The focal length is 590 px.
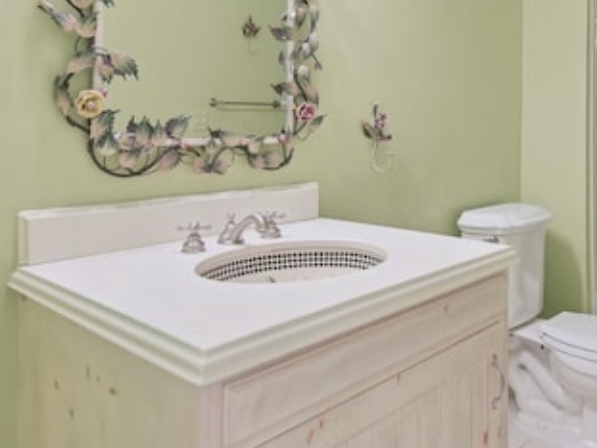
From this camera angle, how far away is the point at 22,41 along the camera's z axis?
1.14 m

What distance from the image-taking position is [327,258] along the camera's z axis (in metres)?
1.38

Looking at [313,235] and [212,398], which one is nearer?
[212,398]

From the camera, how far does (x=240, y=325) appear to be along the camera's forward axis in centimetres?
81

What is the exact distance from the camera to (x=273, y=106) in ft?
5.08

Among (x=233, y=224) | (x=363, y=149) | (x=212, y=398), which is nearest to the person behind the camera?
(x=212, y=398)

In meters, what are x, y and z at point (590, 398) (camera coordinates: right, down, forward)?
(1.03, 0.61, 2.03)

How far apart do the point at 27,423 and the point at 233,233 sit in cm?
51

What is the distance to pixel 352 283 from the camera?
0.98 metres

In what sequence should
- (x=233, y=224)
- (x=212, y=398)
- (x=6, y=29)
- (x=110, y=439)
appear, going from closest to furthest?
(x=212, y=398) → (x=110, y=439) → (x=6, y=29) → (x=233, y=224)

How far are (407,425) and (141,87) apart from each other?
2.86 feet

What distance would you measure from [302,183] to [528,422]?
1.37 m

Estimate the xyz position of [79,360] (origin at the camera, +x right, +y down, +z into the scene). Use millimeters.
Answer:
(-341, 212, 1013)

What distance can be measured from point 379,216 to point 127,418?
1.15 metres

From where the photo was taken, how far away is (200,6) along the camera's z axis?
4.54 feet

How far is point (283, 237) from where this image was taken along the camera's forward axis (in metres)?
1.40

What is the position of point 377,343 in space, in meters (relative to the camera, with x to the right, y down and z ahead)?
(0.13, 0.19, 0.99)

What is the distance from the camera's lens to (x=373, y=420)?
3.28 feet

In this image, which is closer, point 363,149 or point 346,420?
point 346,420

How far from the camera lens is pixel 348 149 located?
177cm

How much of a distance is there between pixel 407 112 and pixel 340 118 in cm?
33

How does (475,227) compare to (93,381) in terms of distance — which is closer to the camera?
(93,381)

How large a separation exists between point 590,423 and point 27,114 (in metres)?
2.00
